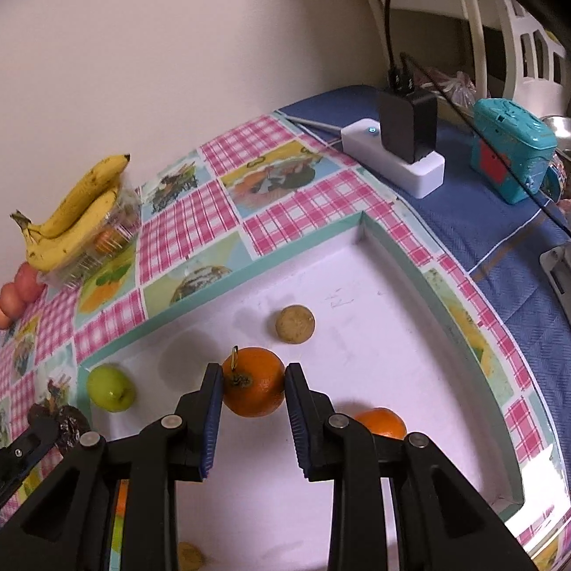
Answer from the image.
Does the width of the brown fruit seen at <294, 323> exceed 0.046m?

No.

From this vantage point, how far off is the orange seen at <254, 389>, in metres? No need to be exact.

~0.12m.

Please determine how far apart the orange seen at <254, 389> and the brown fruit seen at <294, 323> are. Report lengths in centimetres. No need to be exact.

~6cm.

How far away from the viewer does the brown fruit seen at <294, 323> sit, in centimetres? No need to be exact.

~17cm.

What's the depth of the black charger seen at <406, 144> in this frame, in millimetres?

~173mm.

